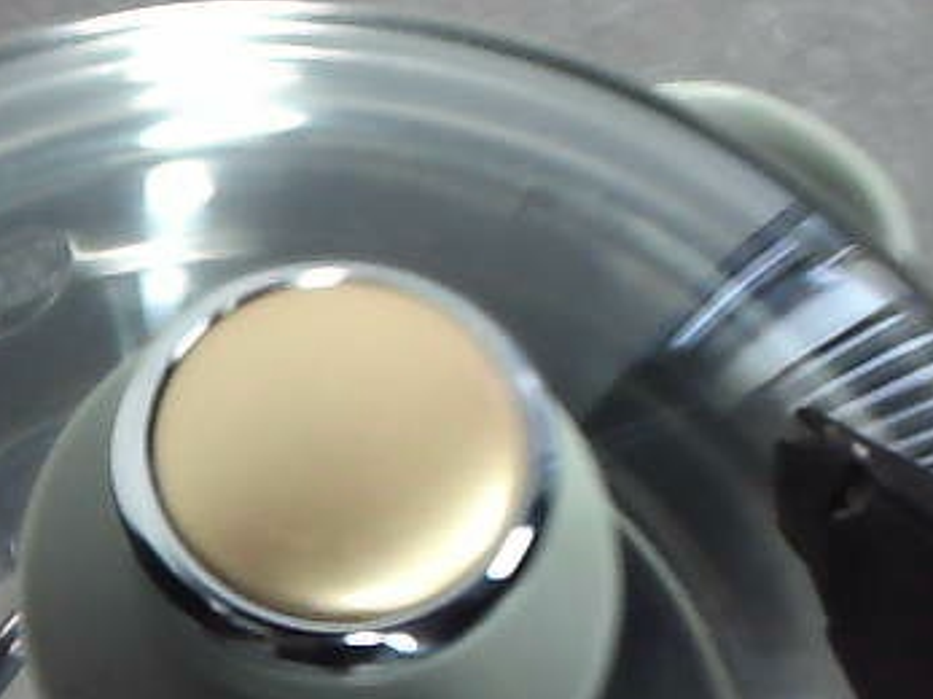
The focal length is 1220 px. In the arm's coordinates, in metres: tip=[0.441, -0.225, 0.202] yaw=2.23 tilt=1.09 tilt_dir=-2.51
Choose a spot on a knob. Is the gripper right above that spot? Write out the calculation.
Knob: at (329, 557)
Spot straight below the gripper: (374, 455)
Offset right in the image ~ -0.004 m
Offset up in the image ~ -0.013 m
Image right, in the arm's axes = (cos(yaw), sin(yaw)) = (cos(2.23), sin(2.23)) = (-0.612, 0.790)
Image up, in the arm's axes = (-sin(yaw), cos(yaw)) = (-0.790, -0.612)
Move = offset right * image right + offset up * image up = -0.004 * (-0.612, 0.790) + (-0.013) * (-0.790, -0.612) = (0.013, 0.005) m
Goal = tip + move = (0.441, -0.225) + (0.013, 0.005) = (0.454, -0.220) m
Length of the move = sqrt(0.013**2 + 0.005**2) = 0.014 m
Lined up (within 0.02 m)? 0.014 < 0.02, so yes
